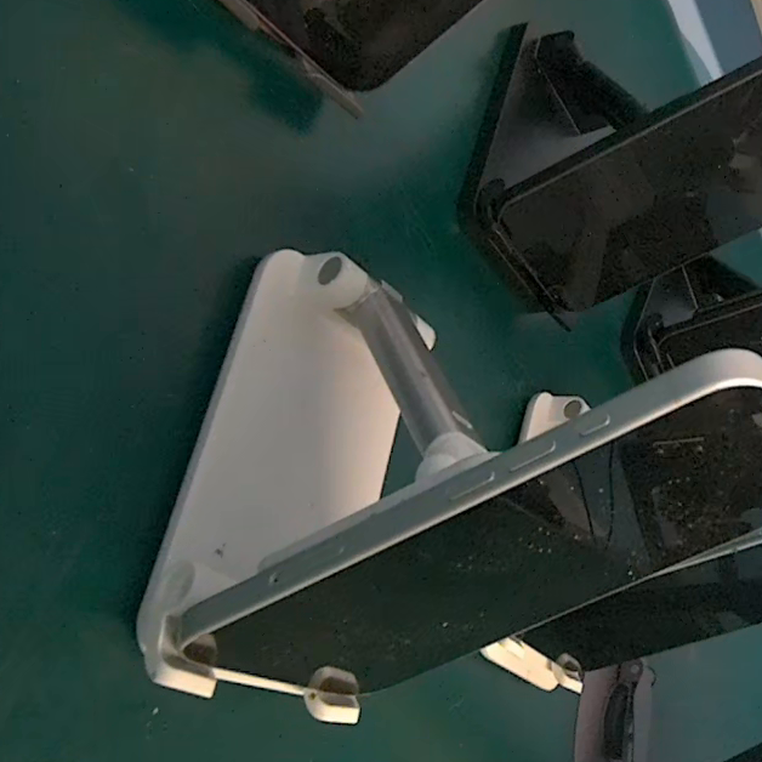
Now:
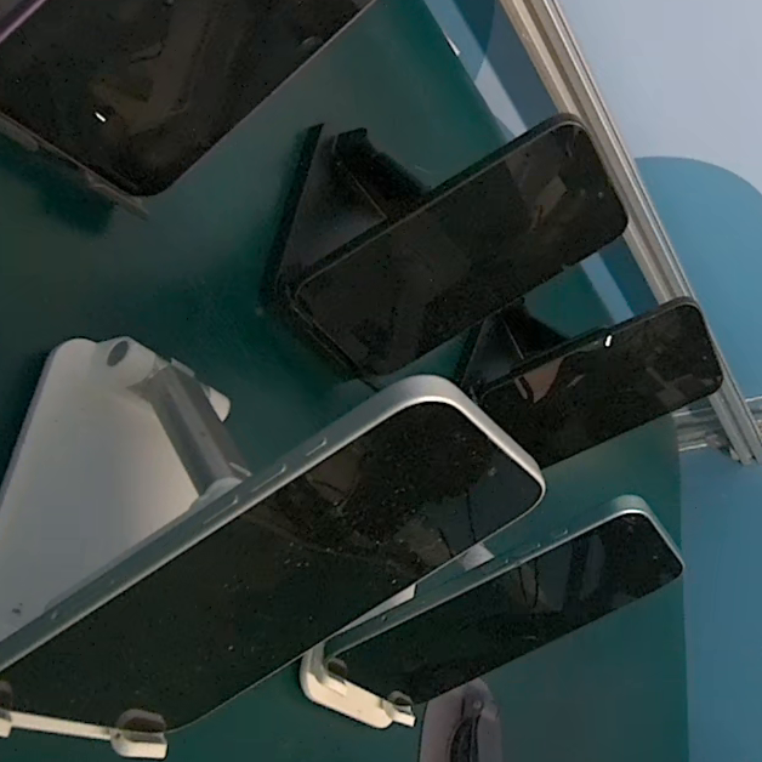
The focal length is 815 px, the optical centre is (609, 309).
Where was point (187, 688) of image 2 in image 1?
[391, 657]
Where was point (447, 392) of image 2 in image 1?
[759, 373]
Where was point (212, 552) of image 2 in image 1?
[456, 529]
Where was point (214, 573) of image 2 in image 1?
[448, 551]
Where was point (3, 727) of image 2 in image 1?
[207, 685]
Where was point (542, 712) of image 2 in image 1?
[691, 676]
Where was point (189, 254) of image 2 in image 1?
[394, 161]
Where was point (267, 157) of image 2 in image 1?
[470, 57]
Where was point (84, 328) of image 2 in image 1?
[293, 237]
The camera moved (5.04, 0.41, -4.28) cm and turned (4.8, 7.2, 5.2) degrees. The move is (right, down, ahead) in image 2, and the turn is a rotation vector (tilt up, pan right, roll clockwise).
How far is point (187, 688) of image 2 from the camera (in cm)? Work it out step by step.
Same point in image 1: (391, 657)
Lens distortion: small, but non-square pixels can throw off triangulation
Depth ≈ 23.9 cm
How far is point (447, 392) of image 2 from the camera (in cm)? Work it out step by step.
Same point in image 1: (759, 373)
Lens distortion: small
With the camera's turn undone = (759, 373) rotated by (-4.8, -7.2, -5.2) degrees = (664, 432)
Disparity in x = 664 - 447 = 217 px
Pixels from centre = 664 - 609 = 55 px
Depth = (focal length · move right - pixels from centre · move ahead) / disparity = (815 · 5.04 - 55 · (-4.28)) / 217 = (4107.6 - (-235.4)) / 217 = 4343 / 217 = 20.0 cm
